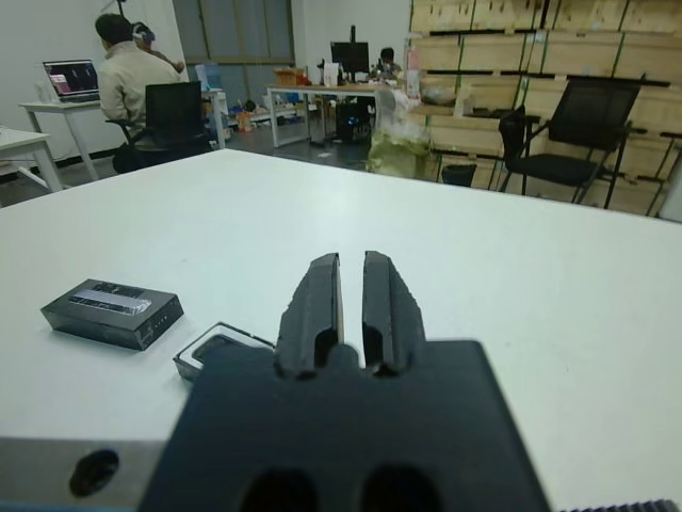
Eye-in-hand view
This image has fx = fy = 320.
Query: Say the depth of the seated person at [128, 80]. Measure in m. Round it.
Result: around 1.66 meters
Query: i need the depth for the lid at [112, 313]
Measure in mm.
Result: around 287 millimeters
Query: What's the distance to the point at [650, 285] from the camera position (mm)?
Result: around 360 millimeters
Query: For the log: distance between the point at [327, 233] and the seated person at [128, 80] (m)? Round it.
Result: around 1.91 meters
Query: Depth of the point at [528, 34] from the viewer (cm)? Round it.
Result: around 226 centimeters
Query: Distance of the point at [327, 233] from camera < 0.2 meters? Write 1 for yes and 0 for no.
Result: 0
